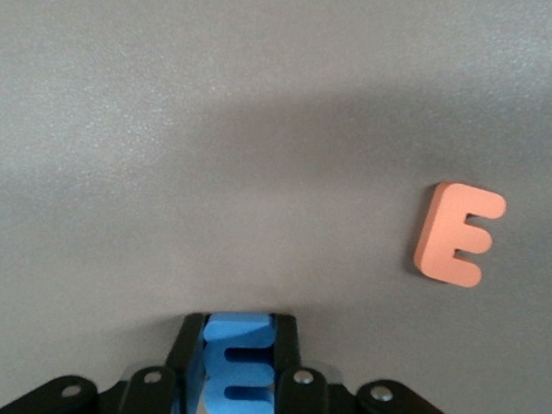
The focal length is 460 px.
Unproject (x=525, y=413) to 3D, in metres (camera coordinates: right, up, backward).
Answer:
(0.088, -0.072, -0.164)

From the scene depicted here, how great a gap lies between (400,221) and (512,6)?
0.076 metres

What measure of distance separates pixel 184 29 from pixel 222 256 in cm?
7.5

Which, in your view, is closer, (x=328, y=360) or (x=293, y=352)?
(x=293, y=352)

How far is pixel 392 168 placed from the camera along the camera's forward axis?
0.149 meters

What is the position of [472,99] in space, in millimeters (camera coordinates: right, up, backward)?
(63, 35, -145)

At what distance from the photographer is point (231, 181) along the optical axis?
150 millimetres

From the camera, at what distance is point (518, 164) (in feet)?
0.488

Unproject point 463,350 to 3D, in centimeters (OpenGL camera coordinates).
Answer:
(6.5, -4.9, -16.0)

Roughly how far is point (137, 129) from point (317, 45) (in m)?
0.064

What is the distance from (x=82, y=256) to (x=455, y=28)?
5.66 inches

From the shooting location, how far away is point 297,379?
0.393 ft

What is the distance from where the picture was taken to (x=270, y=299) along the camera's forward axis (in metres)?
0.157

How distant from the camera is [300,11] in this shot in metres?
0.141

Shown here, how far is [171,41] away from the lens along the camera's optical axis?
0.142m

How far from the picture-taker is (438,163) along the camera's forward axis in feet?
0.488

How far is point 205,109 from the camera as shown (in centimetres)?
14.6

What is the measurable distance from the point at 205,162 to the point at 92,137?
39 millimetres

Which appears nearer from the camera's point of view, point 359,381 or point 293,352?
point 293,352

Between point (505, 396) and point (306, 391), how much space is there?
90mm
